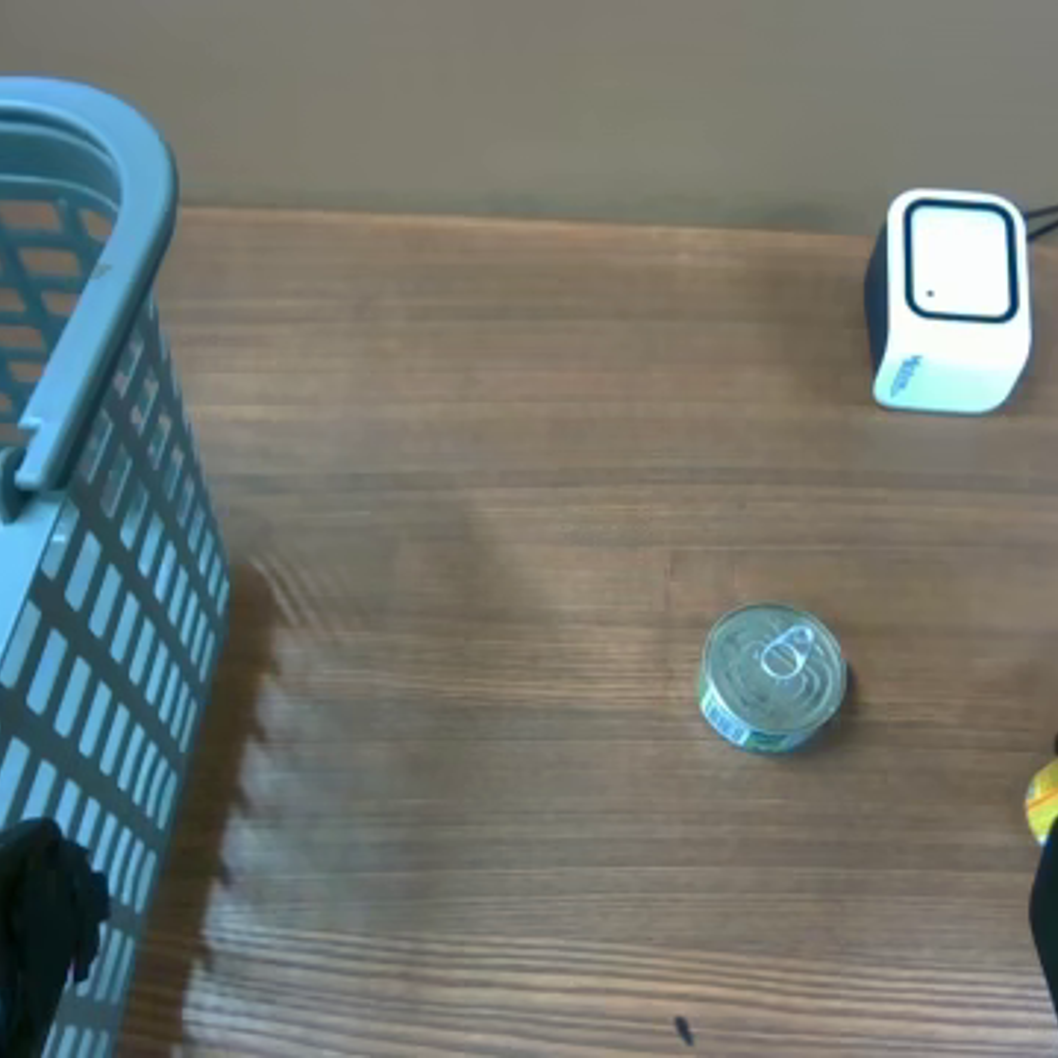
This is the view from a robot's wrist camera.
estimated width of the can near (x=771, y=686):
75mm
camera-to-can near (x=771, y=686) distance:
496mm
